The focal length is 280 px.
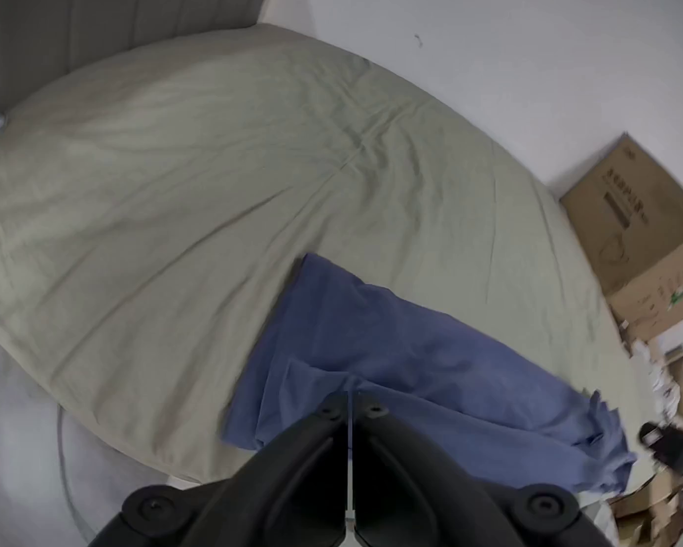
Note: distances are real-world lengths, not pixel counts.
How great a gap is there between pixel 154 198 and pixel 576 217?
1.38 metres

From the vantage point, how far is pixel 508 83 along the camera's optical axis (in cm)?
78.1

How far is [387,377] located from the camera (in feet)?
0.65

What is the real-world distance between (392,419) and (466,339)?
0.654 feet

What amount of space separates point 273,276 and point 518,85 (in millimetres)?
1162

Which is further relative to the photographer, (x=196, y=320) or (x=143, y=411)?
(x=196, y=320)

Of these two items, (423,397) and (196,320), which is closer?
(196,320)

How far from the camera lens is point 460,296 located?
0.30 metres

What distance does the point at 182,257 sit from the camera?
0.19 meters

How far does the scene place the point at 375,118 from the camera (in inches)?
19.13

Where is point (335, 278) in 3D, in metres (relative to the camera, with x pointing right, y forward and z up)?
(-0.005, 0.225, -0.004)

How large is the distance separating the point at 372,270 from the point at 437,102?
0.90 m

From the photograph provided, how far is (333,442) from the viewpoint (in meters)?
0.08

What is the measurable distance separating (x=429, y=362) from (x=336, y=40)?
112.0 cm

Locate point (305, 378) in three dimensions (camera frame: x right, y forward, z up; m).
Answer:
(-0.023, 0.170, -0.067)

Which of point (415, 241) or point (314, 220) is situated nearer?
point (314, 220)

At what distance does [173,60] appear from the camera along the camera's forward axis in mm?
362

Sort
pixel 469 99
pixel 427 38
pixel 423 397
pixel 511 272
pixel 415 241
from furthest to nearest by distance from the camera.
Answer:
pixel 469 99 > pixel 427 38 > pixel 511 272 > pixel 415 241 > pixel 423 397

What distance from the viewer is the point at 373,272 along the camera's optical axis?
262mm

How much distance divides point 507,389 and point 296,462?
269mm

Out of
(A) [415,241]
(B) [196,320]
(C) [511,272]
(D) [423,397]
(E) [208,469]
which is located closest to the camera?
(E) [208,469]

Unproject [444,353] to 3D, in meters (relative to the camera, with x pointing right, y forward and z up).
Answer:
(0.091, 0.233, -0.071)

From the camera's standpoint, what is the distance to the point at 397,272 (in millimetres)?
276
